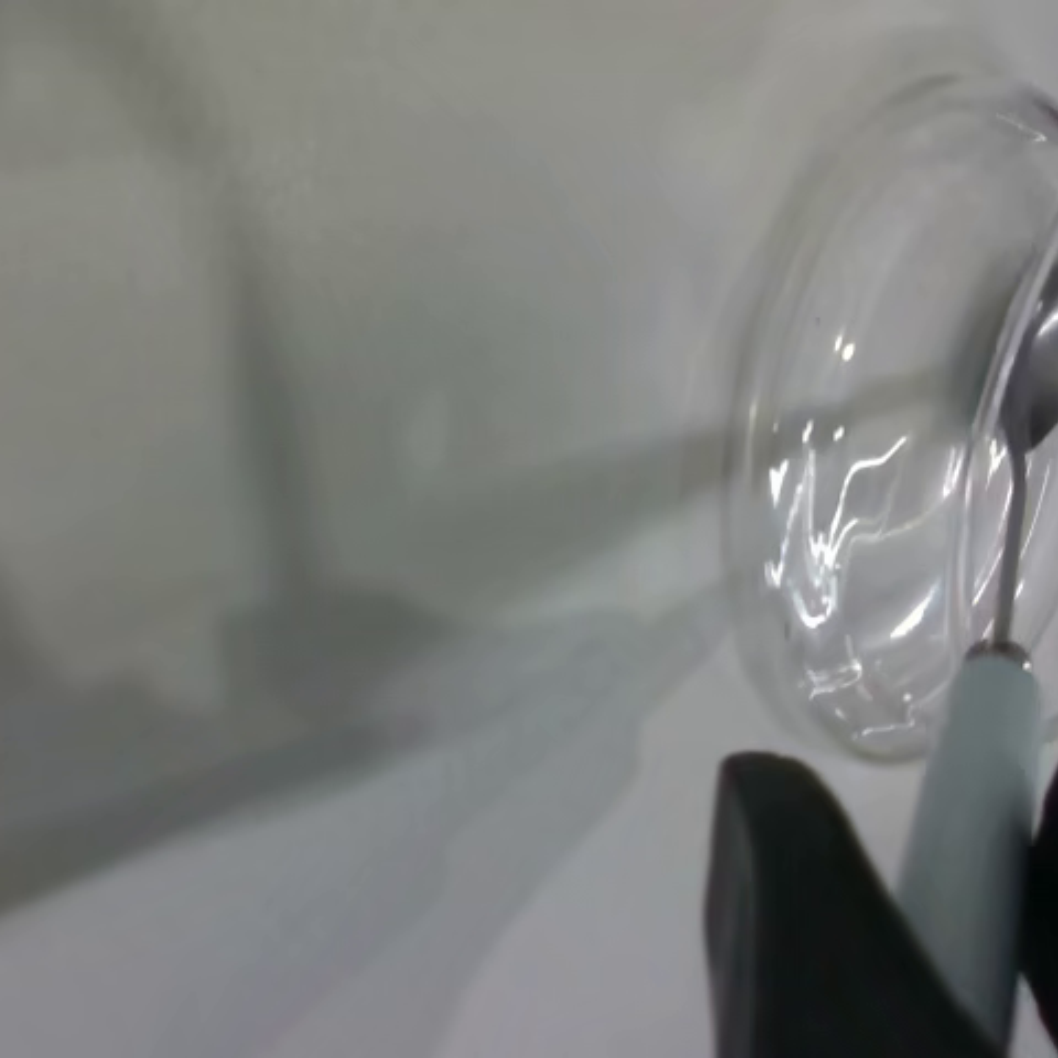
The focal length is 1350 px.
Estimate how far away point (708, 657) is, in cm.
17.0
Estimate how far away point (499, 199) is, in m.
0.130
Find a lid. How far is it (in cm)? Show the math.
Position in the image: (918, 241)
Endpoints: (796, 710), (986, 81)
Apparent size = √((986 - 796)² + (710 - 81)²) = 657 px
Physical size ≈ 9.0 cm
Depth = focal length × physical size / apparent size = 1350 × 9.0 / 657 = 18.5 cm
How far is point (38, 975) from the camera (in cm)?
11.3
